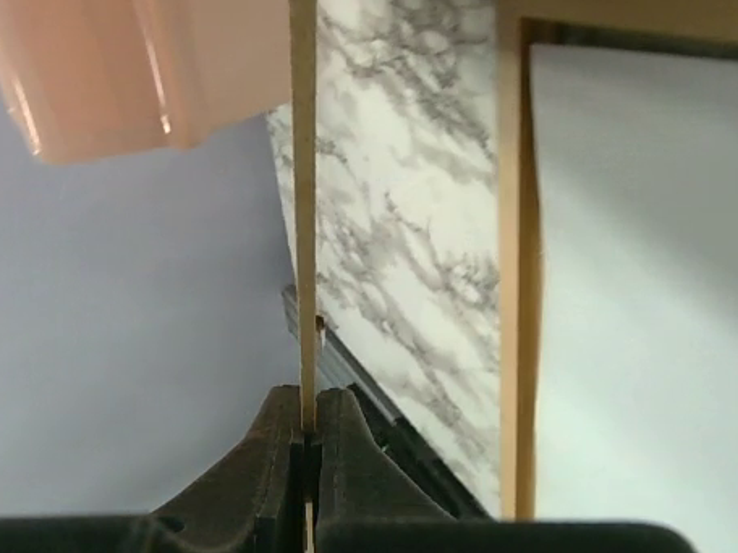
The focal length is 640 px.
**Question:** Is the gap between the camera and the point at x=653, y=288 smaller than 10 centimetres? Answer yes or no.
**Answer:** No.

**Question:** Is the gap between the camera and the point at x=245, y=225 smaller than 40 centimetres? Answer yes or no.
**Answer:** No.

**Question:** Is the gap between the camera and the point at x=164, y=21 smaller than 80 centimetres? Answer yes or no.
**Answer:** Yes.

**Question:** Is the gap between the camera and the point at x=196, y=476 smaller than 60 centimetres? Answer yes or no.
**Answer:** No.

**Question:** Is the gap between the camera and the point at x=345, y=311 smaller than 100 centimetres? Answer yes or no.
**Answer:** Yes.

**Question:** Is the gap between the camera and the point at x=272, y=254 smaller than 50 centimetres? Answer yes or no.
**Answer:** No.

